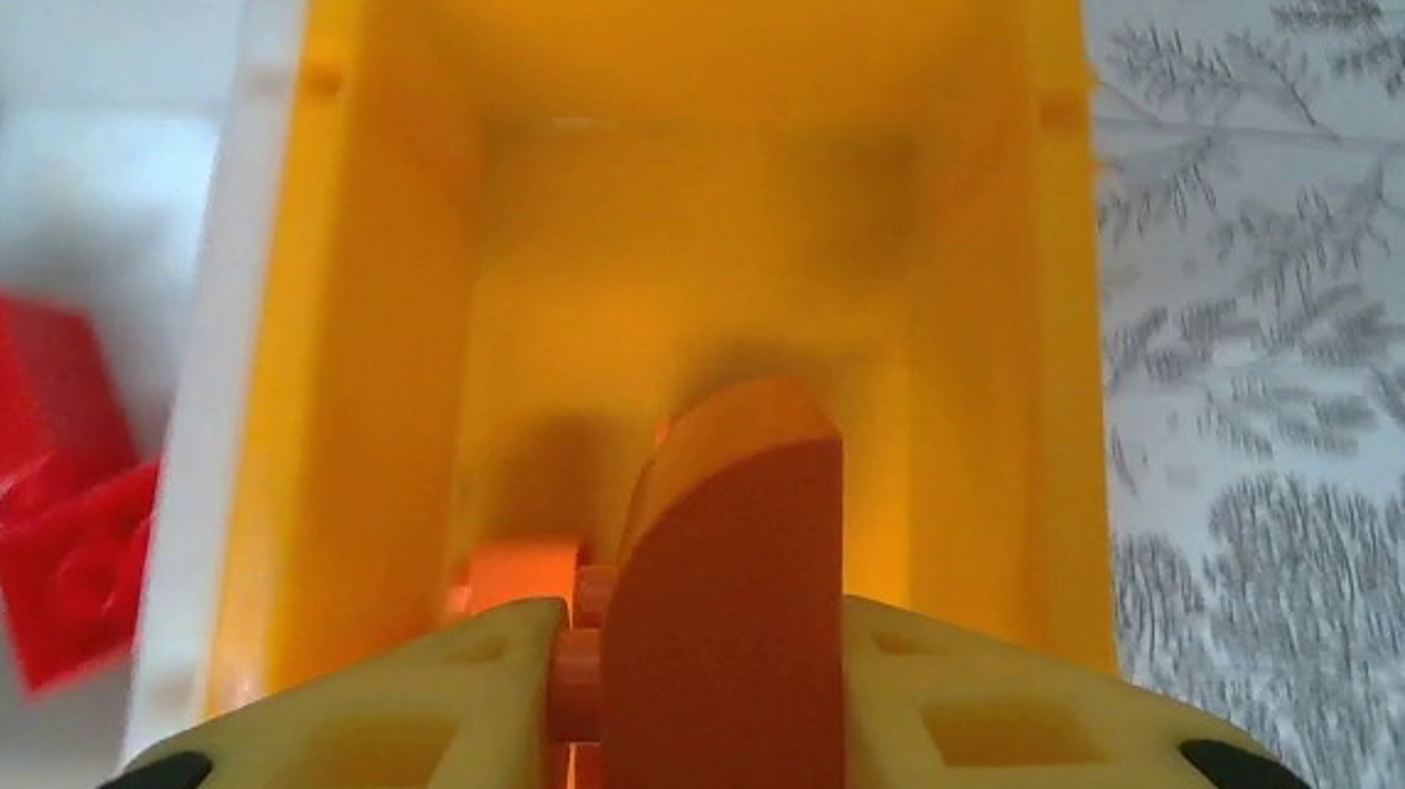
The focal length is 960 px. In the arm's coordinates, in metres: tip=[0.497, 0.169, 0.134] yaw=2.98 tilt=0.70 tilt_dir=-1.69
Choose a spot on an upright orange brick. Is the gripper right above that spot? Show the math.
Upright orange brick: at (733, 598)
Where the gripper would land: (690, 642)
Error right in the picture ≈ 0.004 m
Error up in the picture ≈ 0.005 m
Picture right, in the arm's axes = (cos(yaw), sin(yaw)) = (cos(2.98), sin(2.98)) = (-0.987, 0.161)
Picture up, in the arm's axes = (-sin(yaw), cos(yaw)) = (-0.161, -0.987)
Move = error right × picture right + error up × picture up = 0.004 × (-0.987, 0.161) + 0.005 × (-0.161, -0.987) = (-0.005, -0.004) m
Target = tip + move = (0.497, 0.169) + (-0.005, -0.004) = (0.492, 0.165) m
Length of the move = √((-0.005)² + (-0.004)²) = 0.006 m
Lined up (within 0.02 m)? 0.006 < 0.02, so yes
